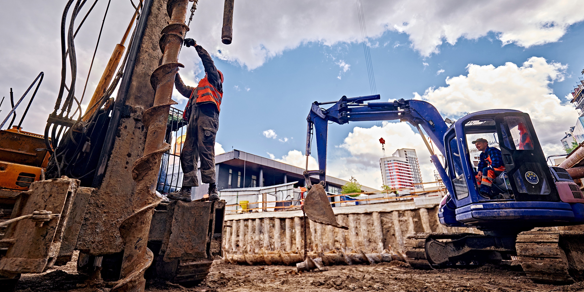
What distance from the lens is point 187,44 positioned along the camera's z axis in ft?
12.0

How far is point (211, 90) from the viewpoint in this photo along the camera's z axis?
3.92m

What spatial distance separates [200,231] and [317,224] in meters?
7.65

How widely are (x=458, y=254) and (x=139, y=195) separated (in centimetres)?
580

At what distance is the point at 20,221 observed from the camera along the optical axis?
136 cm

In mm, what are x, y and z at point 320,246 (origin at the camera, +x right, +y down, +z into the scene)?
(1021, 3557, 9555)

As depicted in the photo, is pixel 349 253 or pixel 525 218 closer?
pixel 525 218

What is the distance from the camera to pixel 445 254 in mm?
5381

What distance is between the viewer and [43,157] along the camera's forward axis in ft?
10.4

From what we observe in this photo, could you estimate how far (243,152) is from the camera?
21.9 metres

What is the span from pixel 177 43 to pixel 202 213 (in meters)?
1.61

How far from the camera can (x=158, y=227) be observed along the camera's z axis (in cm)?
259

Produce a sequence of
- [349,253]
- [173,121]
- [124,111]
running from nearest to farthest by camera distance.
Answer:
[124,111] → [173,121] → [349,253]

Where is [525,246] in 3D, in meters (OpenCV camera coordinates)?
(3.41, 1.47, 3.90)

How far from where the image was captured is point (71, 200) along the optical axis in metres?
1.52

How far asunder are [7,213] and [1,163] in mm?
505

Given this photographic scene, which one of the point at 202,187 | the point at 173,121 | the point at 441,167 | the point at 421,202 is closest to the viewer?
the point at 173,121

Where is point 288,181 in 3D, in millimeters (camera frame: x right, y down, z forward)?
(-371, 3708, 28413)

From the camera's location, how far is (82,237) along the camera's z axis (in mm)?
1677

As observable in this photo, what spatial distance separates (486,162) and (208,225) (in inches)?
187

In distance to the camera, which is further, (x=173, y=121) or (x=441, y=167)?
(x=441, y=167)

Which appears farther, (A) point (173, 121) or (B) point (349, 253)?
(B) point (349, 253)

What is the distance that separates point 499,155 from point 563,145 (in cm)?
6075
